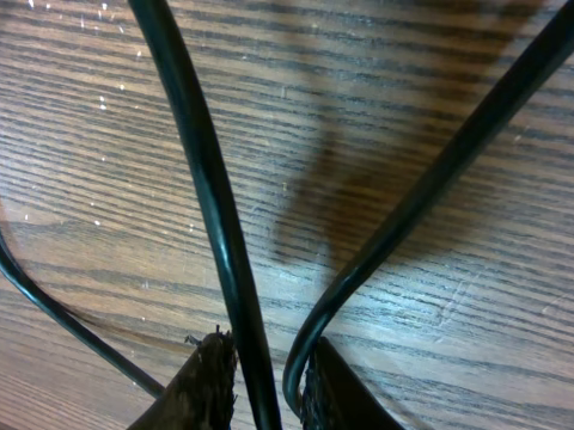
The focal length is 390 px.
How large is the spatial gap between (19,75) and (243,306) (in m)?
0.09

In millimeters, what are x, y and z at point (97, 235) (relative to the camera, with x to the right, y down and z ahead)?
(-64, 7, 129)

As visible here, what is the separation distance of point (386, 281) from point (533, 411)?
0.06 metres

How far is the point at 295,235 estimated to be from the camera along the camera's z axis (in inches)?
4.14

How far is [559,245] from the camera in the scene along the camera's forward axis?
85 millimetres

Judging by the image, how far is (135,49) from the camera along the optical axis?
93 mm

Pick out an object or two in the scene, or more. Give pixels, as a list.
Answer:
- cable [201, 179]

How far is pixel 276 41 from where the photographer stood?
8.2 centimetres

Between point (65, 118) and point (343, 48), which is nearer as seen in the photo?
point (343, 48)

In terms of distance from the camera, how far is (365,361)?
0.393ft

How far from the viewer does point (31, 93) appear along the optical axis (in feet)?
0.36

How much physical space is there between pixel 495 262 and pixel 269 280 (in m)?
0.06

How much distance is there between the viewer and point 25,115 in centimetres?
11.3

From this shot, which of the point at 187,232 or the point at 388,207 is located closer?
the point at 388,207

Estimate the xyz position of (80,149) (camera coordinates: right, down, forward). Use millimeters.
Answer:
(-62, -19, 113)

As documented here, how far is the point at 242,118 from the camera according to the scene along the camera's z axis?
9.3 centimetres

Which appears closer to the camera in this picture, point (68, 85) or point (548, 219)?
point (548, 219)
